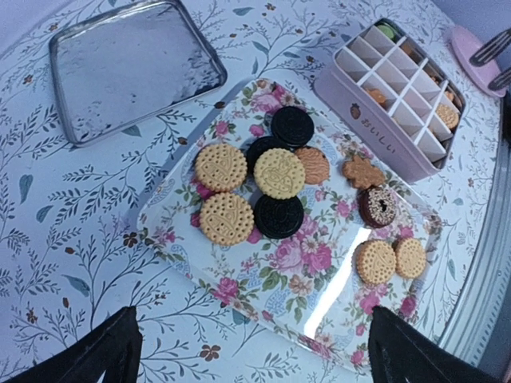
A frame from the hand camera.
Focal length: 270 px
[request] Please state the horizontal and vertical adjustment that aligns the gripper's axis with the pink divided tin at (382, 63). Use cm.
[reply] 15.6 cm to the right, 10.3 cm up.
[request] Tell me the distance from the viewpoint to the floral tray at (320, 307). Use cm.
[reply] 24.4 cm.
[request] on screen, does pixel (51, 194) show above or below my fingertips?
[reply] Above.
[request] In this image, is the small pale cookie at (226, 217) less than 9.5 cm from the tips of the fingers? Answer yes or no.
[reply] No.
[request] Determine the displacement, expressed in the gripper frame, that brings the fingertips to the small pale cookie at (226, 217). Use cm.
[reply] 2.5 cm to the left, 3.7 cm down, 14.0 cm forward.
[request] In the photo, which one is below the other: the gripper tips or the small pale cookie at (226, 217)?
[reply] The gripper tips.
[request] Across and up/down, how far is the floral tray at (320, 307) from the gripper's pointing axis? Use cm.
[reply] 6.5 cm to the right, 12.3 cm down.
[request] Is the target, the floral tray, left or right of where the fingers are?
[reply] Right.
